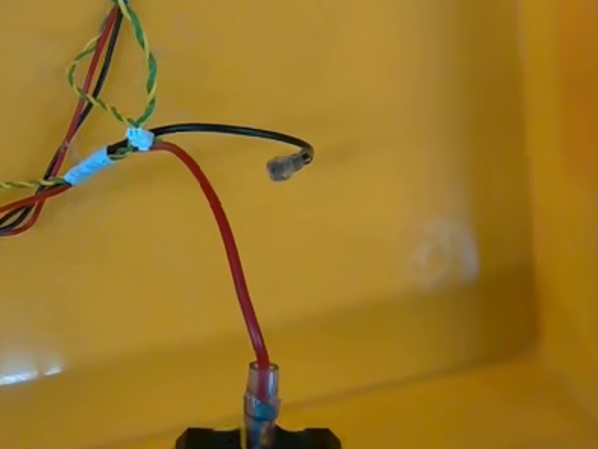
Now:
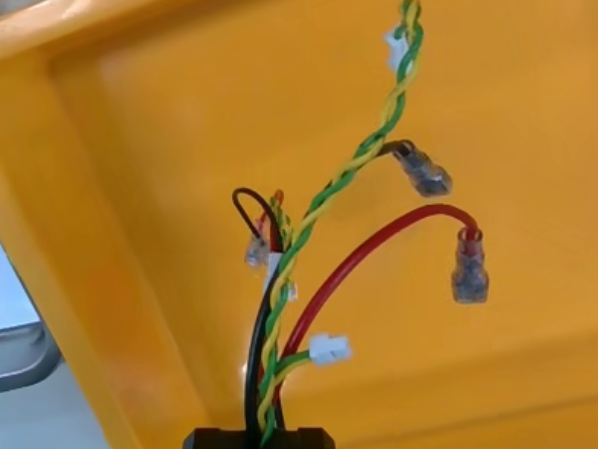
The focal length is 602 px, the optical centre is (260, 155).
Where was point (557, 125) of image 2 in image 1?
[304, 42]
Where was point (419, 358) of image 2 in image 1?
[112, 354]
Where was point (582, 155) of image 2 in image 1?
[331, 87]
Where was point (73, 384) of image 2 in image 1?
out of view
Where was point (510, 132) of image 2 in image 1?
[245, 44]
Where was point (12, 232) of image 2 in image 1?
out of view
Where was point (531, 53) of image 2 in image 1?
out of view
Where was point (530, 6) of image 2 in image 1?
out of view
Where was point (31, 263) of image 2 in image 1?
out of view
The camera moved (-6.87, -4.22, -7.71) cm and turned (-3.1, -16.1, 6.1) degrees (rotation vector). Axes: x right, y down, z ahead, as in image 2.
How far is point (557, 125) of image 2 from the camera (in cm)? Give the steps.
Match in image 1: (304, 42)
Lens distortion: small
With the camera's turn undone = (304, 42) rotated by (3.1, 16.1, -6.1) degrees = (468, -14)
Parallax in y = -14 − 125 = -139 px
Pixels from centre = -14 − 155 = -169 px
Depth = (focal length × move down − pixels from centre × move ahead) / parallax = (602 × (-4.22) − (-169) × (-7.71)) / (-139) = (-2540.44 − 1302.99) / (-139) = -3843.43 / (-139) = 27.7 cm
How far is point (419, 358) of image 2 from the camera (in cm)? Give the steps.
Match in image 1: (112, 354)
Lens distortion: small
With the camera's turn undone = (112, 354) rotated by (3.1, 16.1, -6.1) degrees = (304, 319)
Parallax in x = 304 − 419 = -115 px
Pixels from centre = 304 − 260 = 44 px
Depth = (focal length × move right − pixels from centre × move ahead) / parallax = (602 × (-6.87) − 44 × (-7.71)) / (-115) = (-4135.74 − (-339.24)) / (-115) = -3796.5 / (-115) = 33.0 cm
